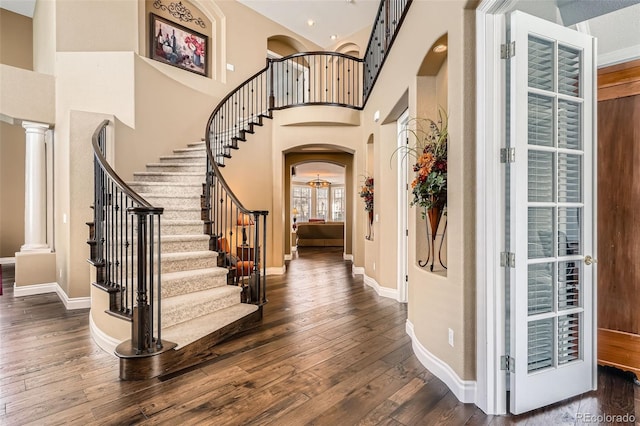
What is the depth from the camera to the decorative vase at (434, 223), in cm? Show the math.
Edges: (439, 208), (431, 238)
True size parallel to the image plane ≈ 25.5 cm
Apparent size = sqrt((439 - 431)^2 + (238 - 208)^2) = 31 px
Focal length ≈ 330 px
Depth = focal length * true size / apparent size = 330 * 25.5 / 31 = 271.5 cm
